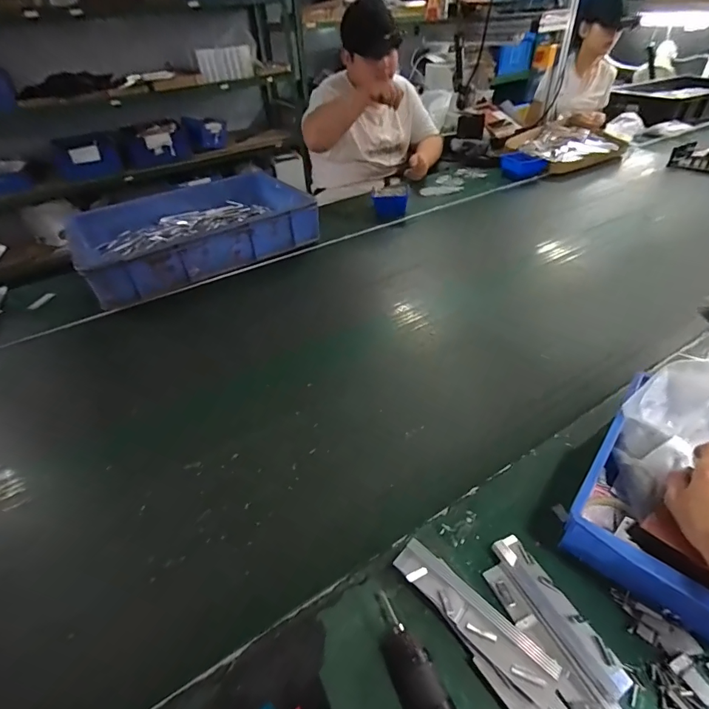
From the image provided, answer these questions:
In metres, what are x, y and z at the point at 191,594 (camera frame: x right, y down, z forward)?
(-0.191, 0.281, 0.464)

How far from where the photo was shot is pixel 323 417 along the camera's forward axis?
2.165 feet

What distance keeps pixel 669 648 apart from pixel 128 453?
2.625ft

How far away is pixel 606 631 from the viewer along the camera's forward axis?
416mm

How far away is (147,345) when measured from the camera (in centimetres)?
90.7

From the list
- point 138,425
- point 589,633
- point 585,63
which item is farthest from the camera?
point 585,63

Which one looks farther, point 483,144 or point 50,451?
point 483,144

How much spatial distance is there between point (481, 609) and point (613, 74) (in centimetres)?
234.4

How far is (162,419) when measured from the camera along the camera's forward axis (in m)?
0.76

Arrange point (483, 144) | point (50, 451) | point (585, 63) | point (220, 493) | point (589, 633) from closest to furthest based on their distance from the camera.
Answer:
point (589, 633), point (220, 493), point (50, 451), point (483, 144), point (585, 63)

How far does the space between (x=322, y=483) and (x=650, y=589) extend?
1.303 feet

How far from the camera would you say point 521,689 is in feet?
1.21

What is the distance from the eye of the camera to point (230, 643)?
1.441ft

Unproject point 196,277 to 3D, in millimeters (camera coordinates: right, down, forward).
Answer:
(-399, -196, 1001)

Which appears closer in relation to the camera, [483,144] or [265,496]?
[265,496]

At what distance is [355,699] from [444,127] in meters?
1.85

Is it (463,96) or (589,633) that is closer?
(589,633)

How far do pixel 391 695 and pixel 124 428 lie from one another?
0.59 m

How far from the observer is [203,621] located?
0.45 meters

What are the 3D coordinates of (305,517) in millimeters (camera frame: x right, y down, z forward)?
(-66, 219, 532)

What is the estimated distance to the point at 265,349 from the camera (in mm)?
923

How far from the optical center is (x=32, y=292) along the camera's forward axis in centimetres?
100.3

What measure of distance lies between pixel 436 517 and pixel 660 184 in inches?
61.05
